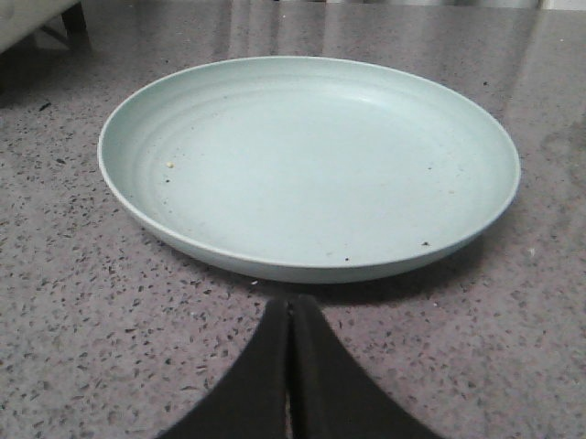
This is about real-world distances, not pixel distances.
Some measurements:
- I'm wondering how far pixel (553,119) is from pixel (546,251). Answer in a sentence.
- It's about 14.6 cm.
- Find the difference in distance from the camera, pixel (264,198) versus pixel (572,310). Tell me briefly.
- Just about 4.5 cm.
- Give the depth of pixel (528,198) relative to the camera. Answer in a sentence.
- Its depth is about 23.0 cm.
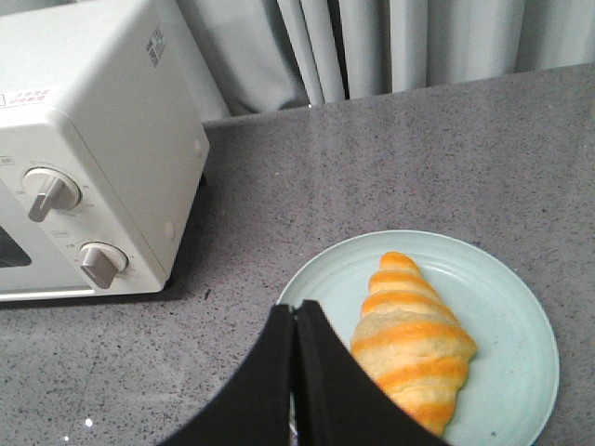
- I'm wondering how far pixel (248,393) is from pixel (538,38). Answer in a sentence.
- It's about 61.7 cm.
- Give the depth of pixel (148,186) relative to the camera. Answer in a sentence.
- Its depth is about 36.8 cm.
